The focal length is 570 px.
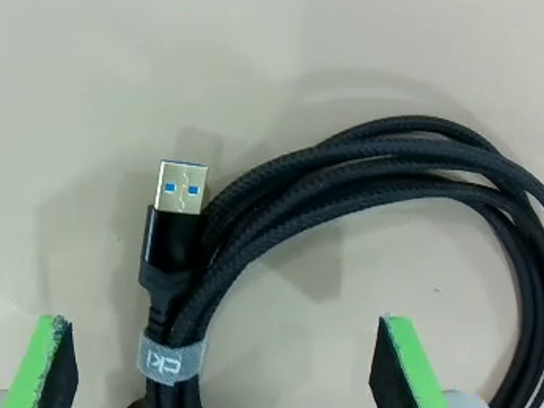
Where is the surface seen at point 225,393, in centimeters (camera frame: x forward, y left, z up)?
(17.2, 1.4, -5.9)

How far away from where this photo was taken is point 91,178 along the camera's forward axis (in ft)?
0.480

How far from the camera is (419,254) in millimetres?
169

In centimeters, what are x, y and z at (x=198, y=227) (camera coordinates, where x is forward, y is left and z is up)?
(14.1, 1.8, -0.6)

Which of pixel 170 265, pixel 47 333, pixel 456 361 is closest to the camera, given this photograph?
pixel 47 333

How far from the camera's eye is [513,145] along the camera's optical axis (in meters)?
0.165

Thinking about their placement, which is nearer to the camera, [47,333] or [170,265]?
[47,333]

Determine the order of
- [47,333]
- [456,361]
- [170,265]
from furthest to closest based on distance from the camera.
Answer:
[456,361] > [170,265] > [47,333]

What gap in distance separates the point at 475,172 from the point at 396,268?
0.125ft

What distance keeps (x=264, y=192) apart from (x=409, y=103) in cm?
4.9

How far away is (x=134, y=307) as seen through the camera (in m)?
0.159

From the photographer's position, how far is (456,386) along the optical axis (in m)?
0.187

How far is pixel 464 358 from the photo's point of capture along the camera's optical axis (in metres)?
0.184

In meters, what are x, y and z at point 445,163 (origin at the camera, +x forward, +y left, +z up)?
(0.147, -0.047, 0.011)

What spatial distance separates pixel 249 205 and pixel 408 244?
0.053 meters

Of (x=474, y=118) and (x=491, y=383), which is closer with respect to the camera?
(x=474, y=118)

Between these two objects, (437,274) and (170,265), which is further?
(437,274)

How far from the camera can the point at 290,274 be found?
0.537 ft

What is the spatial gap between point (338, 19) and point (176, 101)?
0.048 meters

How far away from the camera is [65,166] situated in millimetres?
144

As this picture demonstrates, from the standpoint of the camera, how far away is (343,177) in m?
0.144

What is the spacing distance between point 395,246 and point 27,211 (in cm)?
10.6
